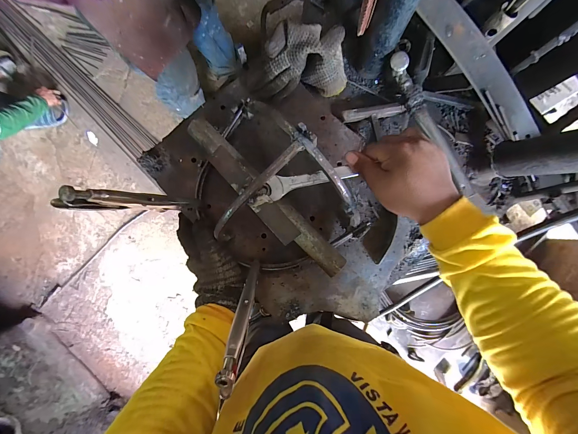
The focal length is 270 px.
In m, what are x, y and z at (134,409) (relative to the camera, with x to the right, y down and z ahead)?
(-0.157, 0.195, 0.272)

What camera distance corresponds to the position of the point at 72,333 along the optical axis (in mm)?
1259

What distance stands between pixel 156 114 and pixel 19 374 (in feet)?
4.070

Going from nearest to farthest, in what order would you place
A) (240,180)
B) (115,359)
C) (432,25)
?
1. (240,180)
2. (432,25)
3. (115,359)

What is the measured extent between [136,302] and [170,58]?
3.639ft

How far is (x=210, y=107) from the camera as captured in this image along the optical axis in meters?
0.432

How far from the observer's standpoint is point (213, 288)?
377 millimetres

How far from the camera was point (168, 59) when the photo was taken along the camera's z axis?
2.139 feet

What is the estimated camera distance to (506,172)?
38.0 centimetres

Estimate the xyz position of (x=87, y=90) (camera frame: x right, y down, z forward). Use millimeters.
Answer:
(-973, -612, 1292)

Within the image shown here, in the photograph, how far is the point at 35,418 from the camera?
1015 mm

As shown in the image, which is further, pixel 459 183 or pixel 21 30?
pixel 21 30

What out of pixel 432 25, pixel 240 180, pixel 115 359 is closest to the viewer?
pixel 240 180

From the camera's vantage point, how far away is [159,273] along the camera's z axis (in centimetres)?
128.2

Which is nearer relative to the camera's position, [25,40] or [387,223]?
[387,223]

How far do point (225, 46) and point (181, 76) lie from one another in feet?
1.377

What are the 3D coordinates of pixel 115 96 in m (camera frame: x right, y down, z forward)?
(-0.839, -0.583, 1.298)

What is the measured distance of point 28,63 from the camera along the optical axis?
1288mm

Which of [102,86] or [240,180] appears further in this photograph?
[102,86]

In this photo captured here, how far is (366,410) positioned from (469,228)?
0.646 feet

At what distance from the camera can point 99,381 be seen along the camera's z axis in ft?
4.081

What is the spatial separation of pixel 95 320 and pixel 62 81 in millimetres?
1159

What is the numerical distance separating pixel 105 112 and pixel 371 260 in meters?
1.453
